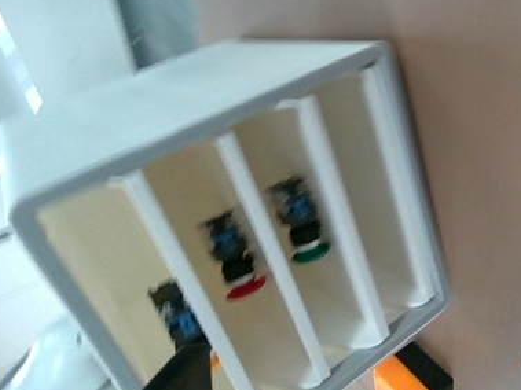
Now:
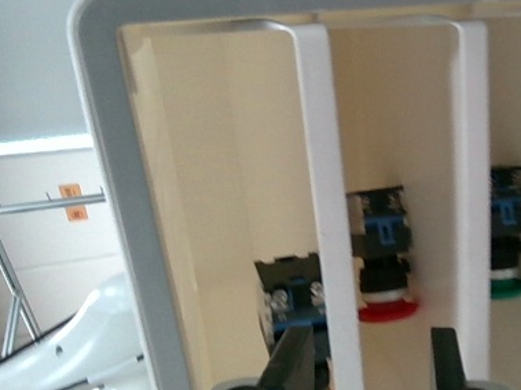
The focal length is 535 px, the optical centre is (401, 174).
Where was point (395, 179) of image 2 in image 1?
[226, 206]
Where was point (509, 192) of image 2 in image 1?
[298, 197]
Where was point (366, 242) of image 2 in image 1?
[218, 253]
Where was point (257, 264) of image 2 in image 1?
[149, 293]
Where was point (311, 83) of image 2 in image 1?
[141, 204]
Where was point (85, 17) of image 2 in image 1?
[16, 213]
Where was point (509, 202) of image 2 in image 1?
[300, 202]
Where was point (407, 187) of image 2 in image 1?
[233, 213]
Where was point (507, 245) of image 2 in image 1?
[309, 226]
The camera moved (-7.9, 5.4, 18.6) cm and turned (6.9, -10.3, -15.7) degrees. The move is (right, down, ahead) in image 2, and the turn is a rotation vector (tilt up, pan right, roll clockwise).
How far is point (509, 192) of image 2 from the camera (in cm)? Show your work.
In image 1: (298, 197)
Lens distortion: small
With the camera's turn undone = (298, 197) rotated by (-6.9, 10.3, 15.7) degrees = (383, 245)
Disparity in x = 383 - 509 = -126 px
Pixels from centre = 383 - 401 = -18 px
Depth = (focal length * move right - pixels from centre * move ahead) / disparity = (535 * (-7.9) - (-18) * 18.6) / (-126) = (-4226.5 - (-334.8)) / (-126) = -3891.7 / (-126) = 30.9 cm
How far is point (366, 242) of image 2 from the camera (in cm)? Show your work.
In image 1: (218, 253)
Lens distortion: small
With the camera's turn undone = (218, 253) rotated by (-6.9, 10.3, 15.7) degrees = (294, 276)
Disparity in x = 294 - 366 = -72 px
Pixels from centre = 294 - 401 = -107 px
Depth = (focal length * move right - pixels from centre * move ahead) / disparity = (535 * (-7.9) - (-107) * 18.6) / (-72) = (-4226.5 - (-1990.2)) / (-72) = -2236.3 / (-72) = 31.1 cm
